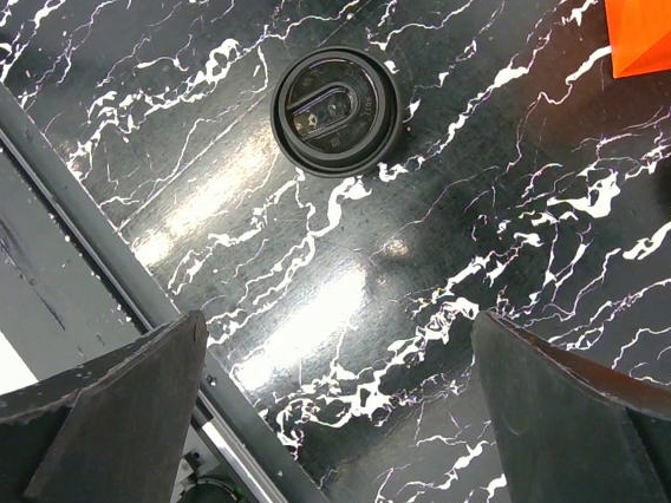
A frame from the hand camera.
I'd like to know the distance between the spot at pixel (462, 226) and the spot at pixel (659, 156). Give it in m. That's roughly 0.164 m.
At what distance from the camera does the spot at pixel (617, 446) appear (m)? Estimated at 0.069 m.
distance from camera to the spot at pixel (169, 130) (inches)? Somewhere near 17.1 in.
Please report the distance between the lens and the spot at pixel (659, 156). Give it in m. 0.364 m.
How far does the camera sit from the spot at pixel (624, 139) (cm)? I'd say 36.8 cm.
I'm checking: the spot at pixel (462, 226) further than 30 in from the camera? No.
